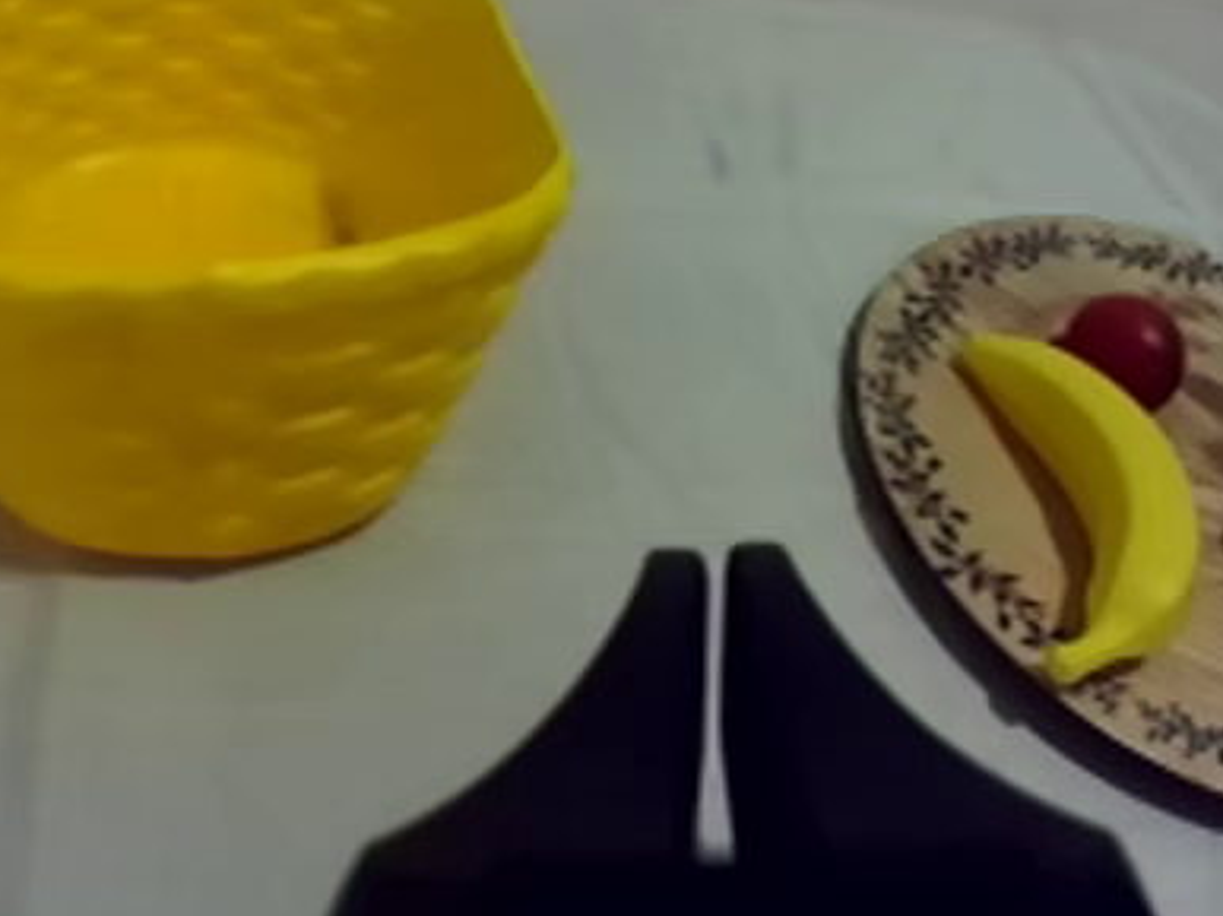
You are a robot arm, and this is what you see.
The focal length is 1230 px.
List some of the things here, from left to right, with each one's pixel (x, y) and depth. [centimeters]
1. yellow banana: [1120, 470]; 39.0 cm
2. red ball: [1132, 340]; 44.0 cm

